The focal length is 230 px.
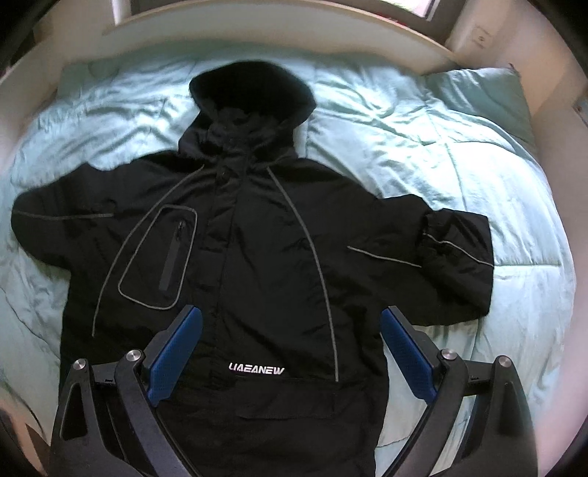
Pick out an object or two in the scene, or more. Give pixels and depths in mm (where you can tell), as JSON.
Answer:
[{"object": "light blue bed quilt", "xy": [422, 146], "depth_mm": 473}, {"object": "wall", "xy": [562, 121]}, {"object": "pillow", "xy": [481, 95]}, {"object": "large black hooded jacket", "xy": [257, 257], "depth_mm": 333}, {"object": "window sill", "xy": [269, 5]}]

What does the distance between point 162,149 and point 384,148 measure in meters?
0.482

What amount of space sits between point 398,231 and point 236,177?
0.291 m

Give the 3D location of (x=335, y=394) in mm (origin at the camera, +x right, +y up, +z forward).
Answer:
(59, -208, 265)

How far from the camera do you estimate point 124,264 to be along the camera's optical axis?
0.945 ft

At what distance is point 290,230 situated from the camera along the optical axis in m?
0.353

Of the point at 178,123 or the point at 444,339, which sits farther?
the point at 178,123

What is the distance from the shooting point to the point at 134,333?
0.254 metres

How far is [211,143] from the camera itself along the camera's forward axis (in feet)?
1.205

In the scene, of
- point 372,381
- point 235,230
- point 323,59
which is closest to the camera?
point 372,381

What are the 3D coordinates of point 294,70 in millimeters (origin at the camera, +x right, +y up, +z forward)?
(4, 506, 516)

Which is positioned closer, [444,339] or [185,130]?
[444,339]

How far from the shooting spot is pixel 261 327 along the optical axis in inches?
11.58

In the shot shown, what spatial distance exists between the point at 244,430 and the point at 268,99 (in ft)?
1.898

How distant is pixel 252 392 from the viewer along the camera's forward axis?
255 millimetres

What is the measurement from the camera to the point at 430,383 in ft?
0.205

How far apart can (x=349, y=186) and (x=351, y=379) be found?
12.72 inches

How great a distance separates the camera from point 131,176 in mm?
339
